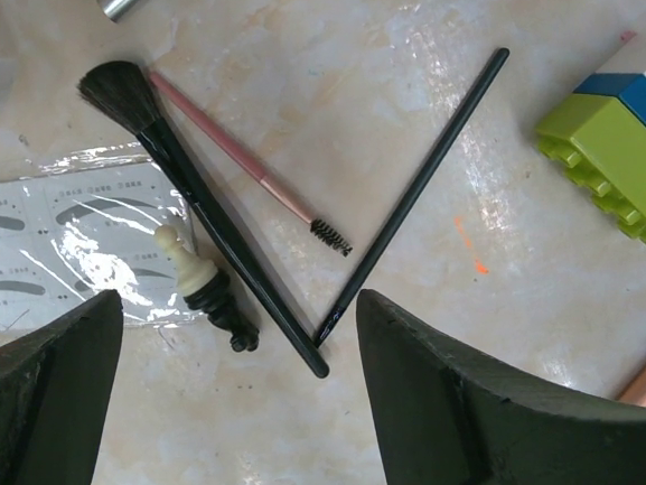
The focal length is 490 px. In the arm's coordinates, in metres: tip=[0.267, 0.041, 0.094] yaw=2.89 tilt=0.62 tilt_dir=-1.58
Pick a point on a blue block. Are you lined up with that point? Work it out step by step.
Blue block: at (633, 87)
Where the gripper would land if lowered vertically: (272, 229)
Error right in the image ≈ 0.124 m
Error up in the image ≈ 0.064 m
Image right, in the arm's axes = (cos(yaw), sin(yaw)) = (cos(2.89), sin(2.89)) = (-0.969, 0.249)
Image up, in the arm's axes = (-sin(yaw), cos(yaw)) = (-0.249, -0.969)
Move = error right · image right + error up · image up = 0.124 · (-0.969, 0.249) + 0.064 · (-0.249, -0.969) = (-0.136, -0.031) m
Target = tip + move = (0.267, 0.041) + (-0.136, -0.031) = (0.131, 0.010) m
Distance to move = √((-0.136)² + (-0.031)²) = 0.139 m
Lined up (within 0.02 m)? 0.139 ≥ 0.02, so no
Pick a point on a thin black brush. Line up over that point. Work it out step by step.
Thin black brush: at (114, 90)
Where the gripper would land if lowered vertically: (272, 229)
Error right in the image ≈ -0.066 m
Error up in the image ≈ 0.063 m
Image right, in the arm's axes = (cos(yaw), sin(yaw)) = (cos(2.89), sin(2.89)) = (-0.969, 0.249)
Image up, in the arm's axes = (-sin(yaw), cos(yaw)) = (-0.249, -0.969)
Move = error right · image right + error up · image up = -0.066 · (-0.969, 0.249) + 0.063 · (-0.249, -0.969) = (0.048, -0.077) m
Target = tip + move = (0.267, 0.041) + (0.048, -0.077) = (0.315, -0.036) m
Distance to move = √(0.048² + (-0.077)²) = 0.091 m
Lined up to begin with (within 0.02 m)? 0.091 ≥ 0.02, so no
